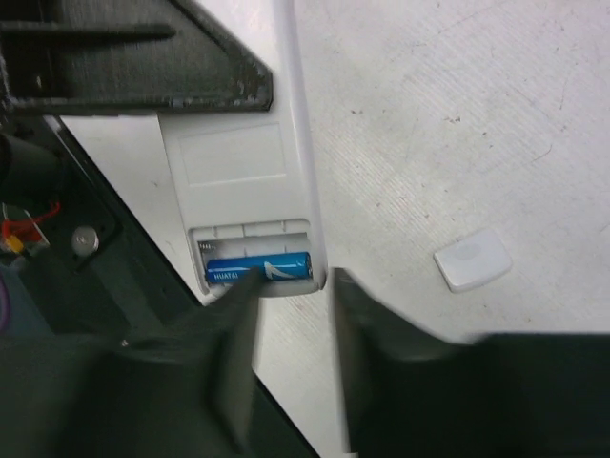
greater camera distance (the point at (188, 144), the point at (30, 239)) = the point at (30, 239)
farther target (the point at (34, 38), the point at (36, 150)) = the point at (36, 150)
the point at (238, 319) depth = 91mm
camera-to-point at (121, 277) distance = 358mm
the point at (197, 213) depth (from camera) = 136mm
est. distance the point at (188, 144) to the point at (30, 239) = 343mm
